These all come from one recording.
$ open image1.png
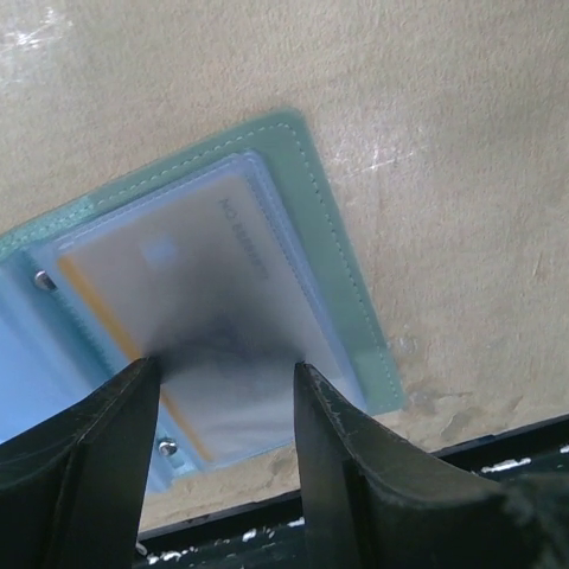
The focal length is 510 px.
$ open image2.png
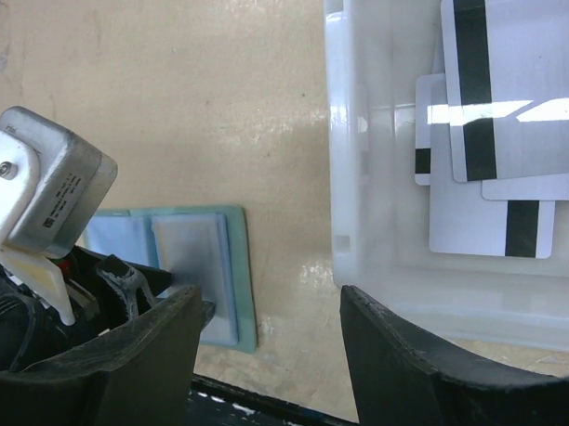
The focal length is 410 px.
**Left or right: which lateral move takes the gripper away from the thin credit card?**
left

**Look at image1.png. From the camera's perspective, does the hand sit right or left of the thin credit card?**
right

